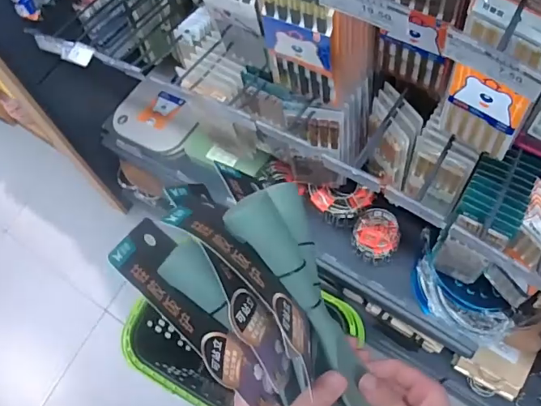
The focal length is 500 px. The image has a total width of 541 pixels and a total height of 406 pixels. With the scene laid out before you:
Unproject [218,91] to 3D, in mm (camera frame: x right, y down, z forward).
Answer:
(-99, -219, 954)

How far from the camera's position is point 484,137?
707 millimetres

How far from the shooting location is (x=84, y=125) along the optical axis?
137.3 centimetres

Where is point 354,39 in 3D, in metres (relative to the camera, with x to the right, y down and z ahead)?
(0.119, -0.241, 0.696)

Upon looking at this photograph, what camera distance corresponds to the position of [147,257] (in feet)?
1.146

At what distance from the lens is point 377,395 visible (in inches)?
14.61

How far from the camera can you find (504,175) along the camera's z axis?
2.549ft

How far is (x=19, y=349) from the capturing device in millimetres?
1547

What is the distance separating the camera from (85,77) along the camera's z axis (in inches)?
48.76

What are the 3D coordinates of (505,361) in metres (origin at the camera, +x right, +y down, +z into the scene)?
(0.640, 0.405, 1.202)

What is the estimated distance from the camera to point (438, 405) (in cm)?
38.0

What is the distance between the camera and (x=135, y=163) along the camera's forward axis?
1.432 m
